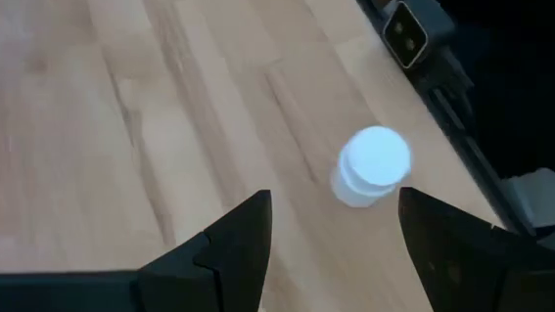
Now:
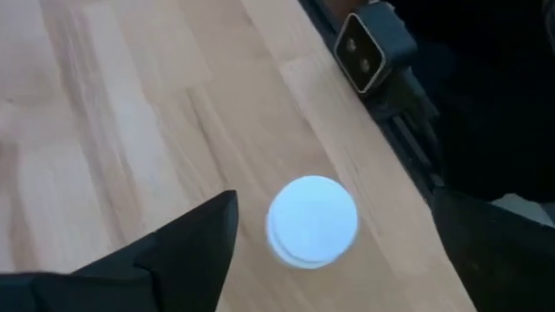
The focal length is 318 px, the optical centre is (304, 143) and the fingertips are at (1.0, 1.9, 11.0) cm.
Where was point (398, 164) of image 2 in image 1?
[438, 128]
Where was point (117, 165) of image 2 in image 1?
[213, 127]
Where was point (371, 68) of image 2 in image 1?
[415, 47]
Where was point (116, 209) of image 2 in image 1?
[215, 161]
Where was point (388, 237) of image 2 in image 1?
[427, 185]
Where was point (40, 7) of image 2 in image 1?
[142, 2]
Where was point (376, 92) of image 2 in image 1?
[419, 67]
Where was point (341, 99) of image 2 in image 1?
[387, 73]
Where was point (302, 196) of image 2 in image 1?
[368, 141]
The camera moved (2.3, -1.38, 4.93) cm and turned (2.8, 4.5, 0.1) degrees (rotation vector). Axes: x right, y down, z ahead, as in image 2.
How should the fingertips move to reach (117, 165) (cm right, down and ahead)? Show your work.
In image 1: (213, 127)
Lens distortion: small
Without the rotation = (213, 127) rotated by (-2.8, -4.5, -0.1) degrees = (185, 143)
Parallax in x = 185 - 117 = 68 px
Pixels from centre = 185 - 304 = -119 px
Depth = (focal length * move right - pixels from centre * move ahead) / parallax = (318 * 2.3 - (-119) * 4.93) / 68 = (731.4 - (-586.67)) / 68 = 1318.07 / 68 = 19.4 cm
Right of the camera = (x - centre x) * depth / focal length = (117 - 304) * 19.4 / 318 = -11.4 cm
Down from the camera = (y - centre y) * depth / focal length = (165 - 143) * 19.4 / 318 = 1.3 cm
Offset = (right, down, depth) - fingertips = (-11.4, 1.3, 19.4) - (1.0, 1.9, 11.0) = (-12.4, -0.6, 8.4) cm
Between the fingers? no
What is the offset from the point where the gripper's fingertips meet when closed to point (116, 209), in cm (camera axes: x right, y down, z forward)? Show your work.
In image 1: (215, 161)
Lens distortion: small
Without the rotation = (215, 161) rotated by (-2.8, -4.5, -0.1) degrees = (187, 178)
Parallax in x = 187 - 116 = 71 px
Pixels from centre = 187 - 304 = -117 px
Depth = (focal length * move right - pixels from centre * move ahead) / parallax = (318 * 2.3 - (-117) * 4.93) / 71 = (731.4 - (-576.81)) / 71 = 1308.21 / 71 = 18.4 cm
Right of the camera = (x - centre x) * depth / focal length = (116 - 304) * 18.4 / 318 = -10.9 cm
Down from the camera = (y - centre y) * depth / focal length = (209 - 143) * 18.4 / 318 = 3.8 cm
Offset = (right, down, depth) - fingertips = (-10.9, 3.8, 18.4) - (1.0, 1.9, 11.0) = (-11.9, 1.9, 7.4) cm
Between the fingers? no
